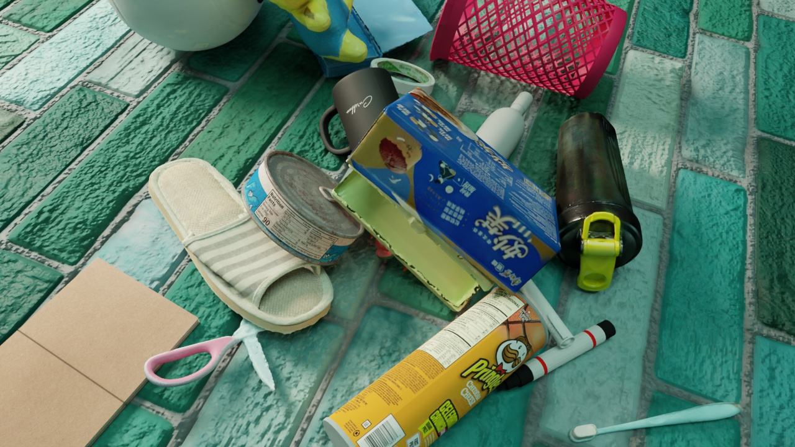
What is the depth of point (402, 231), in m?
0.559
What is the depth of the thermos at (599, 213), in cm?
66.8
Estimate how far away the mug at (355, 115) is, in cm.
71.7
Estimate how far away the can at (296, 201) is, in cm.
60.8
